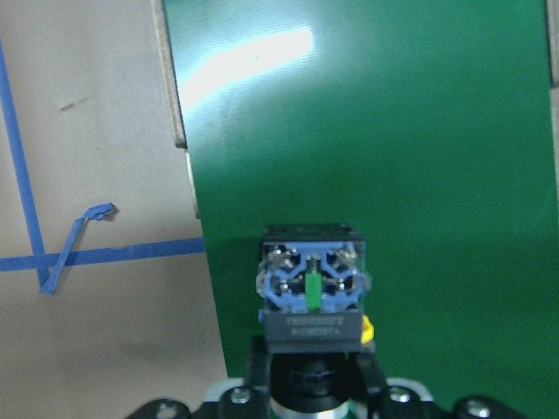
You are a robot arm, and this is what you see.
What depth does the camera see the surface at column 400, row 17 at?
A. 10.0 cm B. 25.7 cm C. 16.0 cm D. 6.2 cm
C
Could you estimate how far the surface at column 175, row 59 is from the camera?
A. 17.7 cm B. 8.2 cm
A
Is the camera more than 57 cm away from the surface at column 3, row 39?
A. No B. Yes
A
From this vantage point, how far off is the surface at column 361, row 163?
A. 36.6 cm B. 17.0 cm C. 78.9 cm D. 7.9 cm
B
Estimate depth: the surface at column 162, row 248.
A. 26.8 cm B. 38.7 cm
A
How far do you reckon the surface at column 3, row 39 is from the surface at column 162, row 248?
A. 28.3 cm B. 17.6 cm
B
